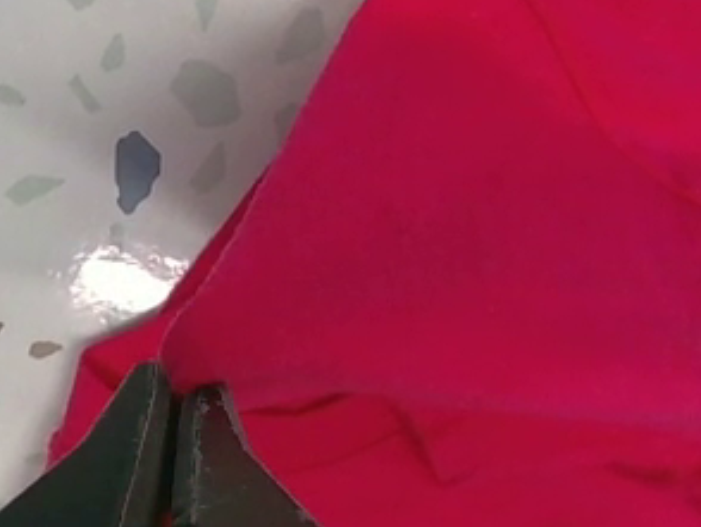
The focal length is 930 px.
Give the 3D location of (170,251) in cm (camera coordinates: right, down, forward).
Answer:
(-4.9, -0.3, 25.2)

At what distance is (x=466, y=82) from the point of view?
0.248m

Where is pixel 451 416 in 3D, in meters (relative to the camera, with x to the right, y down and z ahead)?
(0.028, 0.044, 0.275)

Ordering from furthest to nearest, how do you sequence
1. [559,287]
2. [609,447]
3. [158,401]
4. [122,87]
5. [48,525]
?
1. [609,447]
2. [559,287]
3. [122,87]
4. [158,401]
5. [48,525]

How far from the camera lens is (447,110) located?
0.247 metres

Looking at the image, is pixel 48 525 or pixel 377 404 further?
pixel 377 404

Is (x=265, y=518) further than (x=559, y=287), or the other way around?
(x=559, y=287)

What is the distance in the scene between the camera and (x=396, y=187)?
0.806 ft

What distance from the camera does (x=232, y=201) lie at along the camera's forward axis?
0.252 m

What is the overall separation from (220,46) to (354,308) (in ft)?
0.252

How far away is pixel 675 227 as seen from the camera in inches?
10.90

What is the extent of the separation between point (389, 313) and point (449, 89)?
2.39 inches

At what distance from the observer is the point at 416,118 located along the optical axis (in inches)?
9.64

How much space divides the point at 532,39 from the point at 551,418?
109mm

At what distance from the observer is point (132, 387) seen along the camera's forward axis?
12.8 cm

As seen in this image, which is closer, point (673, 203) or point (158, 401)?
point (158, 401)

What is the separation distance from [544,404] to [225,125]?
0.117 m

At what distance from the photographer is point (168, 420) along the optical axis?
117mm

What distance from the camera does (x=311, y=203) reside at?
9.39 inches

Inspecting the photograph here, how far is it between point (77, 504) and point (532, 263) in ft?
0.629

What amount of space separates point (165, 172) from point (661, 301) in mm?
145

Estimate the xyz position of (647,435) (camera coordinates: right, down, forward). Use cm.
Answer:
(8.9, 5.2, 29.5)

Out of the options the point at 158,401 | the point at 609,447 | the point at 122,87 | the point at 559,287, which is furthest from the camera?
the point at 609,447
